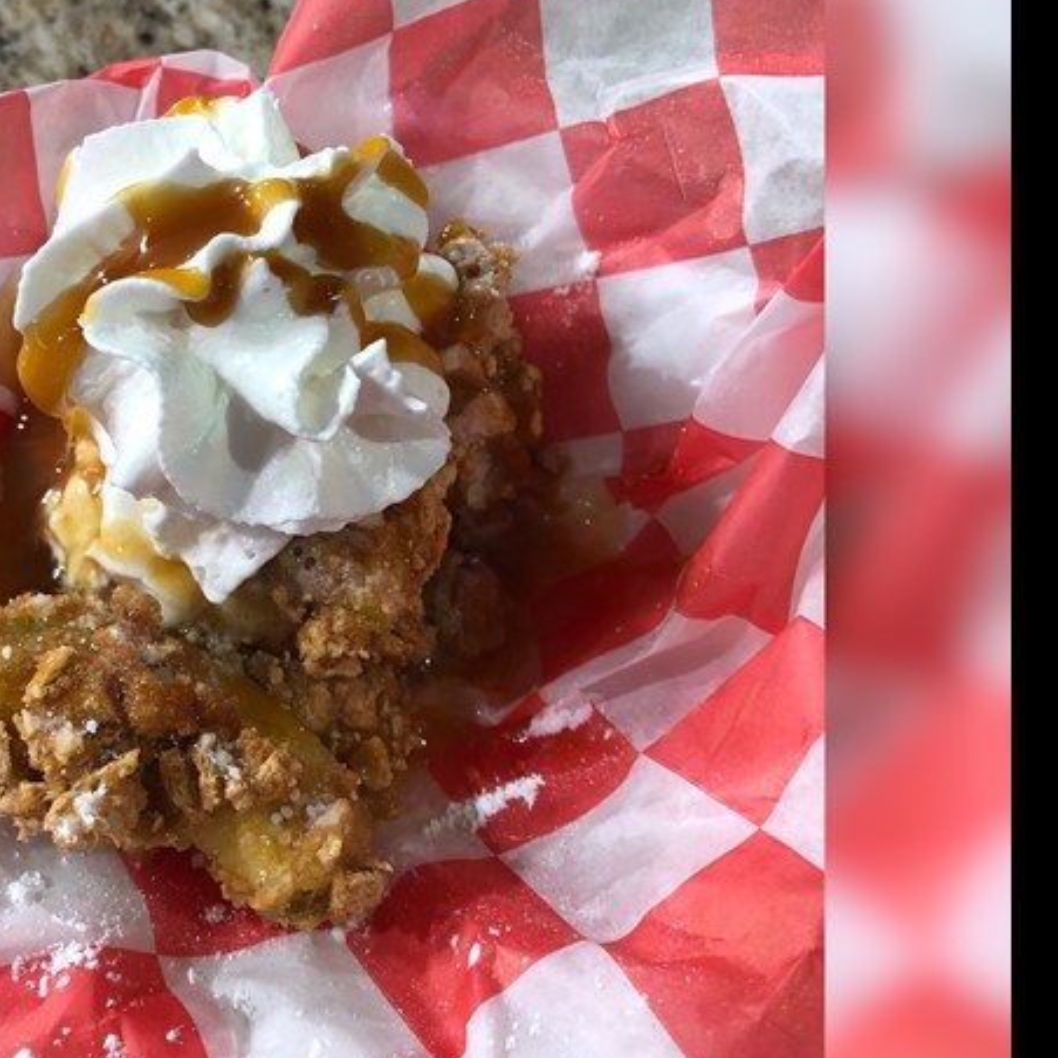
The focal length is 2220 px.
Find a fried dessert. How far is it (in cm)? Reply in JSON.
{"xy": [244, 504], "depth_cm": 33.7}
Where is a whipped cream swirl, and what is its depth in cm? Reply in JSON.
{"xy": [237, 333], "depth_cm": 33.4}
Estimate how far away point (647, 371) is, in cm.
36.7
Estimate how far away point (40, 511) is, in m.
0.372
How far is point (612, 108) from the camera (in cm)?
37.1
